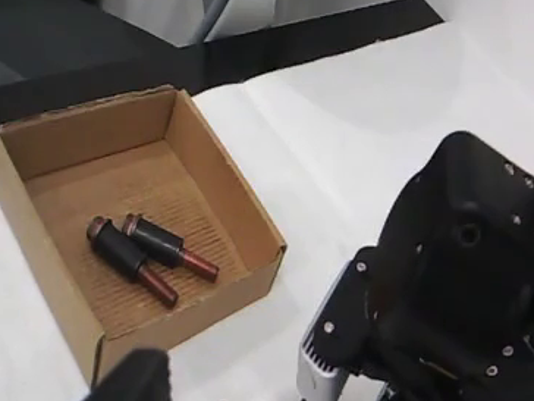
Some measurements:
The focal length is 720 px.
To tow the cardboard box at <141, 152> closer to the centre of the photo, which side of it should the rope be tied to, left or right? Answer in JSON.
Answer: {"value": "right"}
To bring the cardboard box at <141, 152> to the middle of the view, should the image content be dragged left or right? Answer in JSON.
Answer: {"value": "right"}
